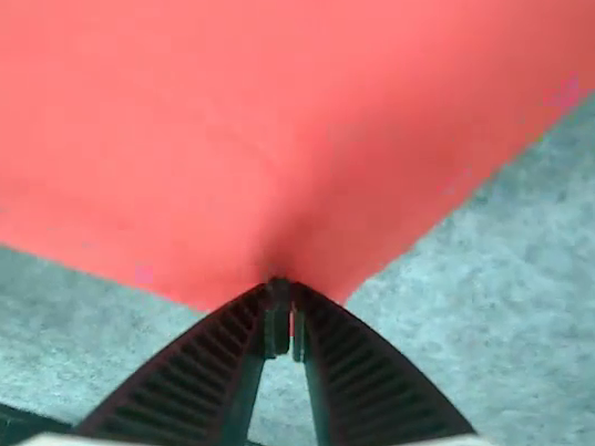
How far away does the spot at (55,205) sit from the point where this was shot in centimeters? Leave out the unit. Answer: 15.2
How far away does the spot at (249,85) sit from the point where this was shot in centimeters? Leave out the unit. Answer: 12.0
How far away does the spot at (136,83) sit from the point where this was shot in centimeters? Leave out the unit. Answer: 12.3
